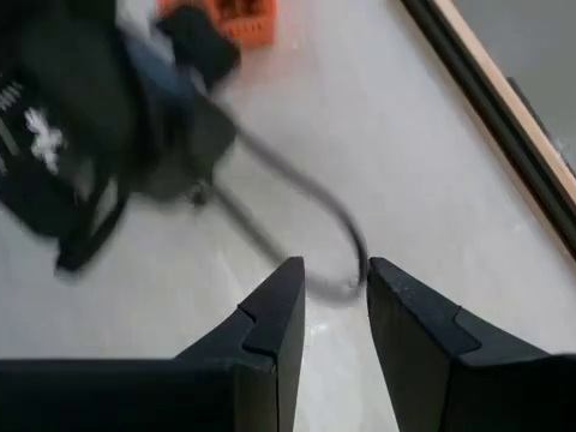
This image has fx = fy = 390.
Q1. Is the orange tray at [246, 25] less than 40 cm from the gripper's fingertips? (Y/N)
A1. Y

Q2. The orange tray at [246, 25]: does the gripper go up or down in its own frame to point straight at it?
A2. up

